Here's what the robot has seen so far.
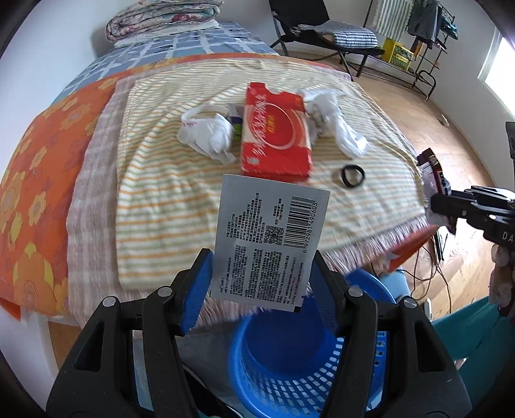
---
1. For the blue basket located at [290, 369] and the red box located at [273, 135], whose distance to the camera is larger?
the blue basket
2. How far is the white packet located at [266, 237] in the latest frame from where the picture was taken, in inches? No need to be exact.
4 inches
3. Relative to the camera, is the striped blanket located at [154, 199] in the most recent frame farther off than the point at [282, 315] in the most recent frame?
no
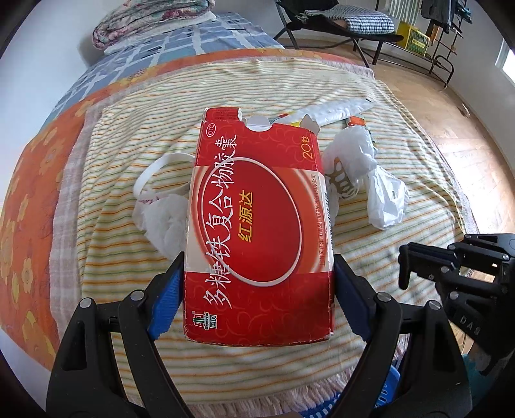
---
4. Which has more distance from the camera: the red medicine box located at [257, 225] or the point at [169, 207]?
the point at [169, 207]
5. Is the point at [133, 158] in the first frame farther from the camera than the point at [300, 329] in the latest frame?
yes
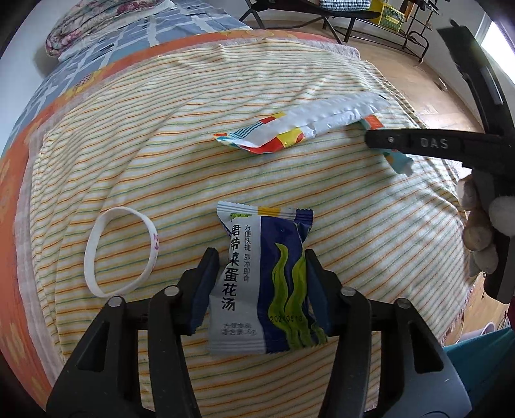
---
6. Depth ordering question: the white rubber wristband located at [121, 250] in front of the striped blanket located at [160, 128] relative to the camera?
yes
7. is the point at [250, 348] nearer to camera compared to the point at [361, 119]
yes
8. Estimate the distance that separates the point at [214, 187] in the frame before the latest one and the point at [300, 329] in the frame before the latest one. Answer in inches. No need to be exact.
3 inches
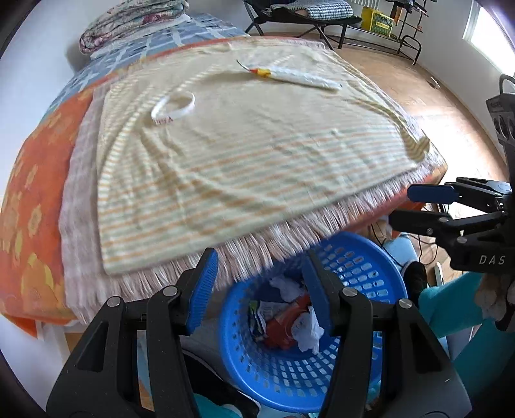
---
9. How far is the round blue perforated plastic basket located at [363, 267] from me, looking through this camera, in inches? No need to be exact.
10 inches
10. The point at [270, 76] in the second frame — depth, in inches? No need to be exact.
11 inches
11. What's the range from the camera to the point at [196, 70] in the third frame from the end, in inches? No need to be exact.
11 inches
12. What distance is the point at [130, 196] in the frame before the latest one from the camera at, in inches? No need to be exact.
5 inches
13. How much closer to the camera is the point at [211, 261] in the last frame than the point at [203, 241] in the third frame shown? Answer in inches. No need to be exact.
1 inch
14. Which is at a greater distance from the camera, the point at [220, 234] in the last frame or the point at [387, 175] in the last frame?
the point at [387, 175] in the last frame
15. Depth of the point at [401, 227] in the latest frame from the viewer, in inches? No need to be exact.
5 inches
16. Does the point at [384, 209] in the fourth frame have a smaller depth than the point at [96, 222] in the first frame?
no
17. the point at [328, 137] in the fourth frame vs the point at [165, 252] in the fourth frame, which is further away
the point at [328, 137] in the fourth frame
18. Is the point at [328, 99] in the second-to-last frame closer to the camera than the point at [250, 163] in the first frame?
yes
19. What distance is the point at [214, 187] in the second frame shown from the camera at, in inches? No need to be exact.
4 inches
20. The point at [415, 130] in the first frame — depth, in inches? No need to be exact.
41 inches
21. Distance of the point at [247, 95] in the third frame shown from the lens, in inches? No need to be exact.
7 inches
